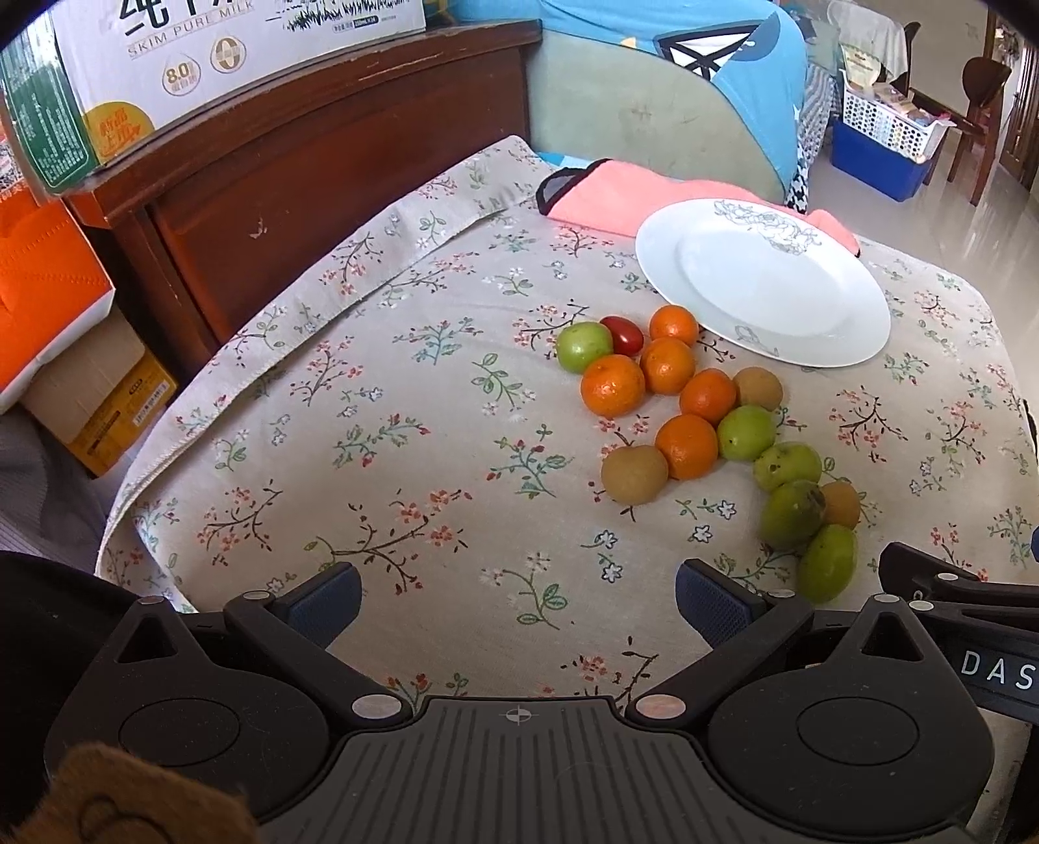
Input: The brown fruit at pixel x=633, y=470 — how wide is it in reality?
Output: 3.0cm
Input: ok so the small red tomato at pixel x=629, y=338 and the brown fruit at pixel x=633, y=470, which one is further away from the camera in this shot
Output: The small red tomato
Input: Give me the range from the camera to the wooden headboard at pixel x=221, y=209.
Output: 25.1cm
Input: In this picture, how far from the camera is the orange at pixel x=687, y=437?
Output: 21.8cm
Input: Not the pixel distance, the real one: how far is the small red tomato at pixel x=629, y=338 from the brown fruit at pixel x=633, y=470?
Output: 9.7cm
